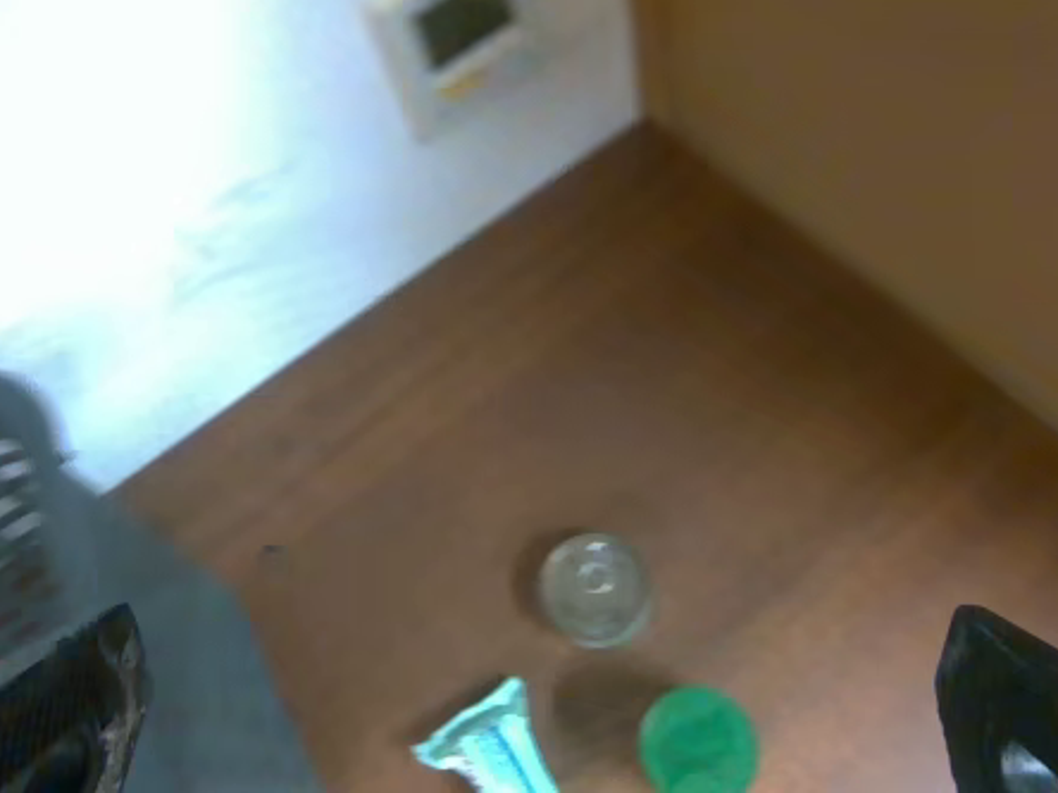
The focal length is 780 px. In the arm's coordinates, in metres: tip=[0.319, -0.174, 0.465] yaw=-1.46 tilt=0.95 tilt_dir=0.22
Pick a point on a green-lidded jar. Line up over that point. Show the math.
Green-lidded jar: at (701, 748)
Going straight down, the gripper lands at: (651, 764)
Error right in the image ≈ 0.028 m
Error up in the image ≈ 0.008 m
Image right, in the arm's axes = (cos(yaw), sin(yaw)) = (cos(-1.46), sin(-1.46)) = (0.111, -0.994)
Image up, in the arm's axes = (-sin(yaw), cos(yaw)) = (0.994, 0.111)
Move = error right · image right + error up · image up = 0.028 · (0.111, -0.994) + 0.008 · (0.994, 0.111) = (0.011, -0.027) m
New position = tip + move = (0.319, -0.174) + (0.011, -0.027) = (0.330, -0.201) m
Length of the move = √(0.011² + (-0.027)²) = 0.029 m
Lined up already (within 0.02 m)? 0.029 ≥ 0.02, so no
